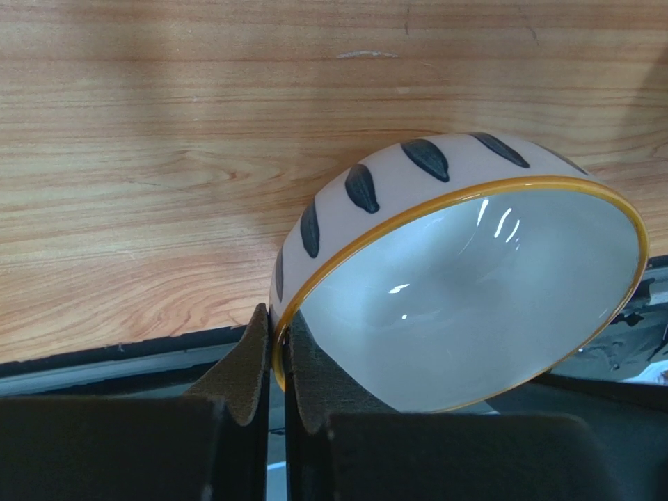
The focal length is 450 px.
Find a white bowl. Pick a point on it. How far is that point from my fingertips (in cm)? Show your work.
Where the fingertips would meet: pixel (280, 312), depth ≈ 14.9 cm
White bowl: pixel (463, 256), depth ≈ 16.9 cm
Ahead = object depth − fingertip depth = 16.9 − 14.9 = 2.0 cm
Right of the fingertips ≈ 6.8 cm
Down from the fingertips ≈ -1.8 cm
Total distance = √(ahead² + right² + down²) = √(2.0² + 6.8² + (-1.8)²) = 7.3 cm
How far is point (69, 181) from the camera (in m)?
0.134
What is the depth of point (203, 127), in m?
0.133
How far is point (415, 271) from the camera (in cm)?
17.3
